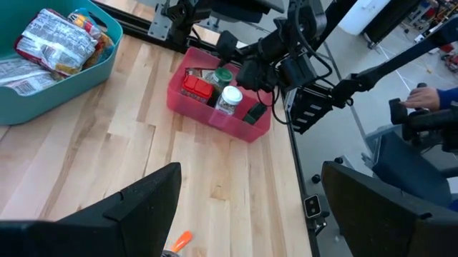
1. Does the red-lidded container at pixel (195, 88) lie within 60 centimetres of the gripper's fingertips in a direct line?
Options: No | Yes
Yes
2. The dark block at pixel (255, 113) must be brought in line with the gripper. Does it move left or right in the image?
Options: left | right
left
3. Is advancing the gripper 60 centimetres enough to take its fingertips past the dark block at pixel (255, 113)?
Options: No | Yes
Yes
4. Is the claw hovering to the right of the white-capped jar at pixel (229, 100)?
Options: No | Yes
Yes
